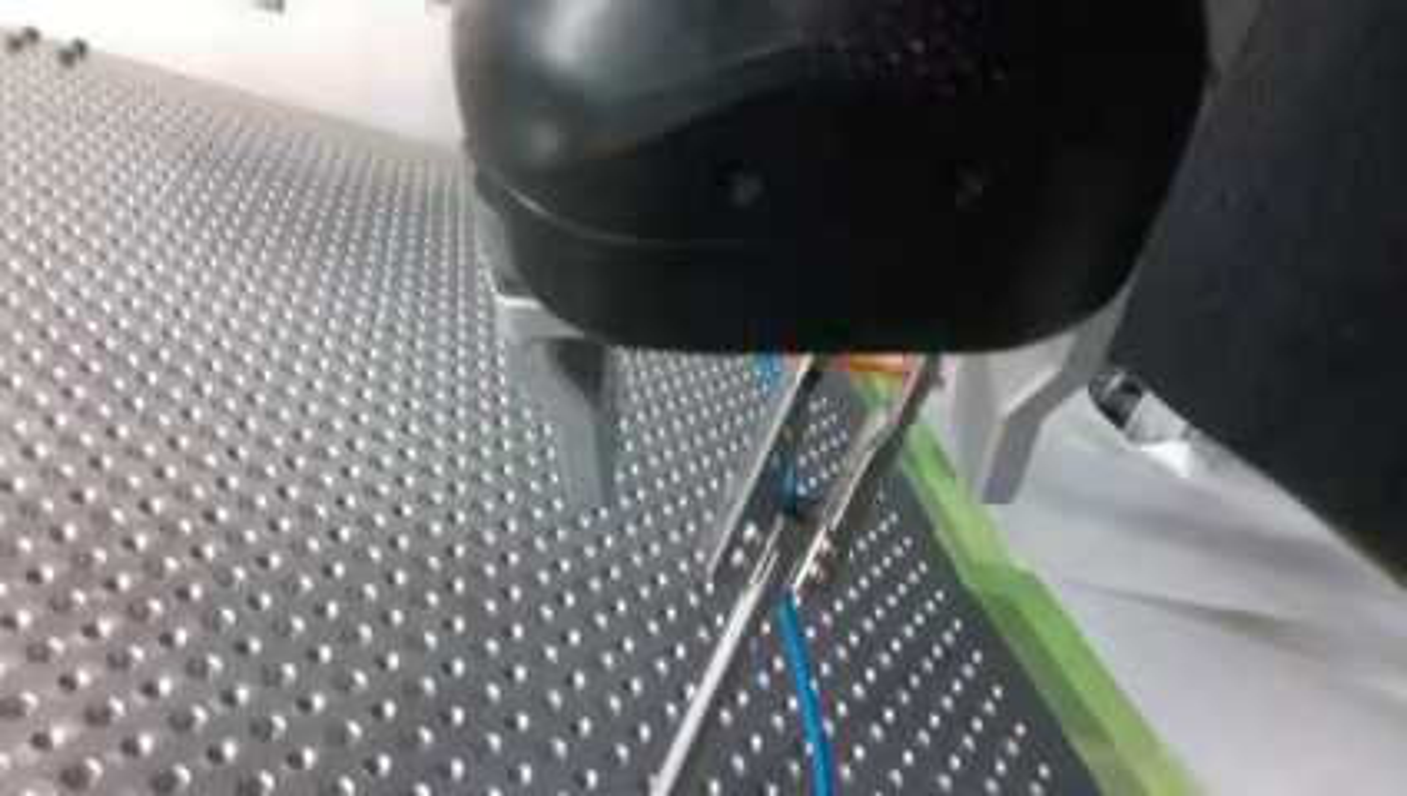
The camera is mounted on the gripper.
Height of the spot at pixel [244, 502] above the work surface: 0 millimetres
